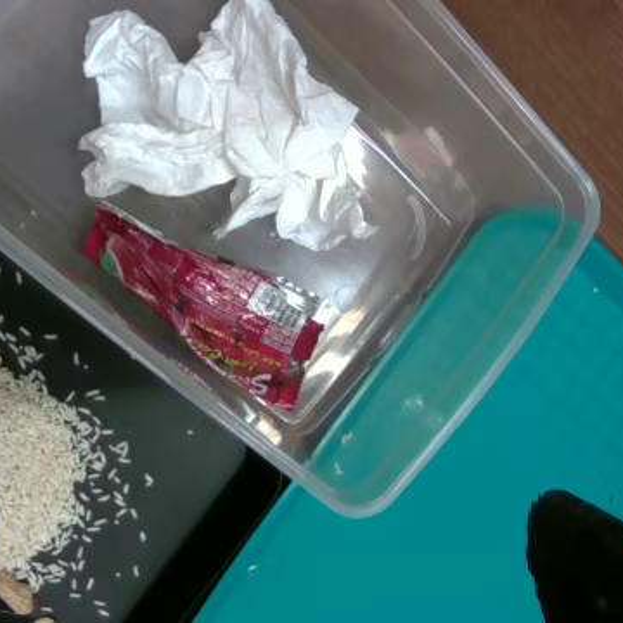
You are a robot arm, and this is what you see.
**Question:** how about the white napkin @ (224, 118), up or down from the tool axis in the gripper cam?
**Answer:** Nudge it up.

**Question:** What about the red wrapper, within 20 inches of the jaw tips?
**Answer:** yes

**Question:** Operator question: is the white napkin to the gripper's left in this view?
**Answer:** yes

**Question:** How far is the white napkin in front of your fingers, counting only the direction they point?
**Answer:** 8.0 inches along the approach axis.

